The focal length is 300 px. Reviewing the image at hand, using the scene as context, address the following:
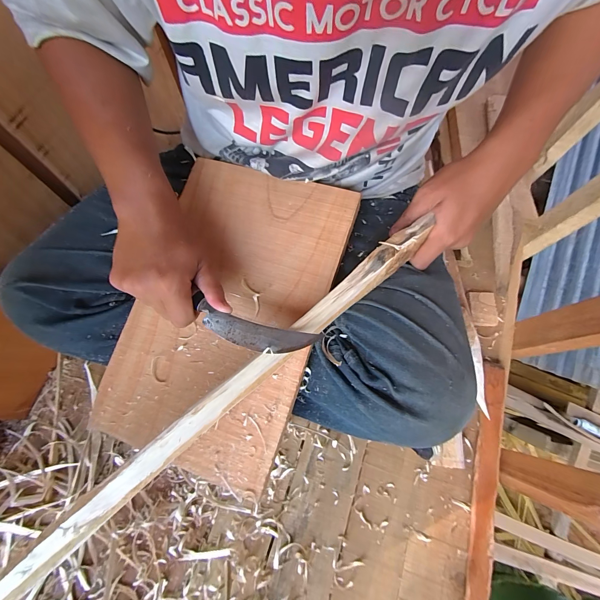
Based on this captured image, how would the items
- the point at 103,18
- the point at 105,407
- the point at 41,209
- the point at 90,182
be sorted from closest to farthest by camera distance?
the point at 103,18 < the point at 105,407 < the point at 41,209 < the point at 90,182

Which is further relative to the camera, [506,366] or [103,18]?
[506,366]

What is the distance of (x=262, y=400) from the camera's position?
0.967ft

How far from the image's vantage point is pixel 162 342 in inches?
12.58

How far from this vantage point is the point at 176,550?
1.331 feet

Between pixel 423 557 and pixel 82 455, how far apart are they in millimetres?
502

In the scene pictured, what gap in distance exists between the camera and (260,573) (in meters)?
0.397

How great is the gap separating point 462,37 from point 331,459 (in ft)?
1.591

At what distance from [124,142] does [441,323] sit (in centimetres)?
34.3

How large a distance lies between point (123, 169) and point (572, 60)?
0.413 m

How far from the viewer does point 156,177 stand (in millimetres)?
280

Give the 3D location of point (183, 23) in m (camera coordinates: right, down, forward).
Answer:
(-0.083, -0.196, 0.210)

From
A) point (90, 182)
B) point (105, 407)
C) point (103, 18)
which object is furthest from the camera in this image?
point (90, 182)

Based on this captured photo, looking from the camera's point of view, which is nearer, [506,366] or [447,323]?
[447,323]

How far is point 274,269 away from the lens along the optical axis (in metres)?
0.322

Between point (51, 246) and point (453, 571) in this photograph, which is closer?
point (51, 246)

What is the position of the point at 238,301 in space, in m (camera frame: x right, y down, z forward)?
(-0.066, 0.002, 0.319)

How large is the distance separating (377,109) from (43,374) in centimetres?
58.5

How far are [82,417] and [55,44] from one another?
473 millimetres

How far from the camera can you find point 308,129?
29.7 centimetres

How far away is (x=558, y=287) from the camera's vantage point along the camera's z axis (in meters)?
1.273

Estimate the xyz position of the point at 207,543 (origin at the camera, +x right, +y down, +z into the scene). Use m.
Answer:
(-0.127, 0.334, 0.407)

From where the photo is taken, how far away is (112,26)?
0.816ft
